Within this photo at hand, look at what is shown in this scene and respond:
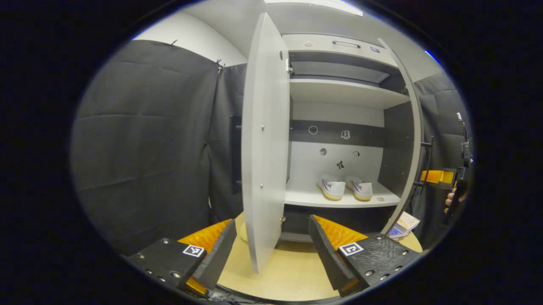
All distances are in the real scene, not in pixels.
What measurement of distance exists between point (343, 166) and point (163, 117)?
96.6 centimetres

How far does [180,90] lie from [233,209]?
41.71 inches

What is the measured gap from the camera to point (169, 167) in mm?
637

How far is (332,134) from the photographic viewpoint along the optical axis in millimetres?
483

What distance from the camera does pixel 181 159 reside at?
0.715m

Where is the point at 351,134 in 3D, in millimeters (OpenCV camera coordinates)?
(309, -89, 460)

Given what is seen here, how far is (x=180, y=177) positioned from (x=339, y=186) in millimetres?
855

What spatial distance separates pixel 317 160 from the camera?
1.693 ft

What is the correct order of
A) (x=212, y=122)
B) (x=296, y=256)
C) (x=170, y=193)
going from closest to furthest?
(x=296, y=256)
(x=170, y=193)
(x=212, y=122)

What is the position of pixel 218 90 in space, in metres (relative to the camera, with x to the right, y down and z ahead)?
(-0.390, -0.534, 0.835)

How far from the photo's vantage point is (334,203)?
0.969ft

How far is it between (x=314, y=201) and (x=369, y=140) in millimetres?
369

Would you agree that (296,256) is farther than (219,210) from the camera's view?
No

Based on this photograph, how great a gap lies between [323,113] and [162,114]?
0.842 m

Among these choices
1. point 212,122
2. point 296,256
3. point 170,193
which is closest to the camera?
point 296,256

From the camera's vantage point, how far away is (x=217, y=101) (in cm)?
85.3

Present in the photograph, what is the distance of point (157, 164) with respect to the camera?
1.849ft

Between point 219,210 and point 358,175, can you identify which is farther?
point 219,210

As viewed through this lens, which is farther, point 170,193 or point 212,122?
point 212,122

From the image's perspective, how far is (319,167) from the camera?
517 millimetres

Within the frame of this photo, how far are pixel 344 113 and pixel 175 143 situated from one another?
2.953 ft

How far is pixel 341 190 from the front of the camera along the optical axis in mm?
308

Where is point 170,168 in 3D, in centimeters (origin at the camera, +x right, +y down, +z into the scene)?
(-60.9, 9.4, 64.2)
